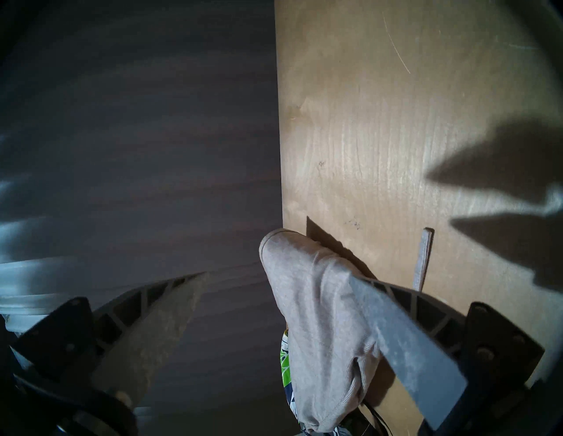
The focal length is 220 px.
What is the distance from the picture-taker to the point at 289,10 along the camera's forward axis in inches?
11.56

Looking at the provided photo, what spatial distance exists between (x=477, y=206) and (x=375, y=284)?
90 millimetres

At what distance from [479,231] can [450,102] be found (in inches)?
3.35

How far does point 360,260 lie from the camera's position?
0.826 ft

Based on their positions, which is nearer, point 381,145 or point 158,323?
point 158,323

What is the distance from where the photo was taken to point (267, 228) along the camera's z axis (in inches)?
45.34

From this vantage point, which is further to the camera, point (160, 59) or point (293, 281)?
point (160, 59)

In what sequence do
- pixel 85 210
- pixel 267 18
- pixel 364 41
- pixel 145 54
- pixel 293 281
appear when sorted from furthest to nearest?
pixel 85 210 → pixel 267 18 → pixel 145 54 → pixel 293 281 → pixel 364 41

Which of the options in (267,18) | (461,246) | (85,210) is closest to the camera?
(461,246)

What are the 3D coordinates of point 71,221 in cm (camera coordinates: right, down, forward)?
(-94.9, 2.0, 83.2)

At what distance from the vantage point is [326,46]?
0.233 metres

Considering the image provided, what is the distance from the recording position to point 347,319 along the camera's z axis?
210 mm

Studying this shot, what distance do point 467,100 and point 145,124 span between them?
0.969 metres

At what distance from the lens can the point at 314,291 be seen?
0.269 meters

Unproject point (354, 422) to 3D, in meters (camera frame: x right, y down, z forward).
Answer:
(0.127, 0.342, 0.291)

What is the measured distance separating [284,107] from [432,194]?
333 millimetres

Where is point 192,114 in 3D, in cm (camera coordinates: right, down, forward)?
(-34.0, -40.7, 81.4)

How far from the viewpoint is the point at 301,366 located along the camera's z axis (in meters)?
0.313

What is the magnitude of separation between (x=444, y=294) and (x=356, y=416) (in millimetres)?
308

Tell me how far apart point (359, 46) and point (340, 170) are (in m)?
0.134

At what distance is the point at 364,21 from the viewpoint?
166 mm

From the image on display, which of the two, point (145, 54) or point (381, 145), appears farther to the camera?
point (145, 54)

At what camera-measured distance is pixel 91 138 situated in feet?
2.386
